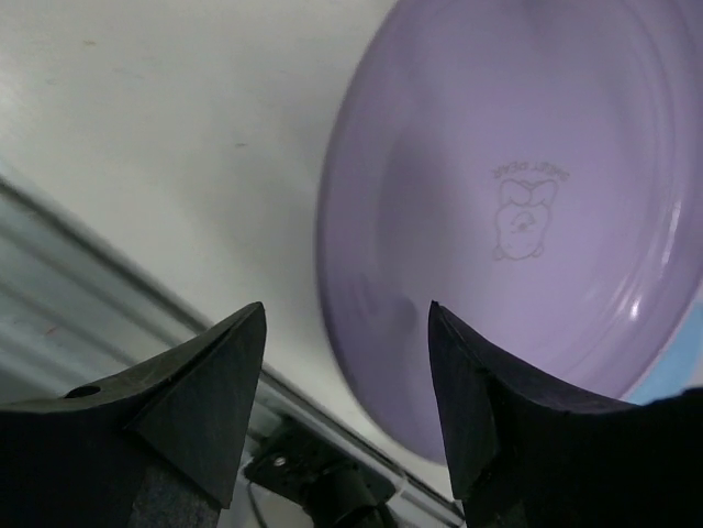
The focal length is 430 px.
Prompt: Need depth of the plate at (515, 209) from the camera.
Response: 17.2 cm

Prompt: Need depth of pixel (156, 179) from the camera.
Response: 28.5 cm

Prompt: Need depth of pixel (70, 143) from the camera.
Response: 25.7 cm

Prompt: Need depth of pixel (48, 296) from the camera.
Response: 27.9 cm

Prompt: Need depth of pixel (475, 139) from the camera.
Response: 15.4 cm

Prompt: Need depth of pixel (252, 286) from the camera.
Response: 34.4 cm

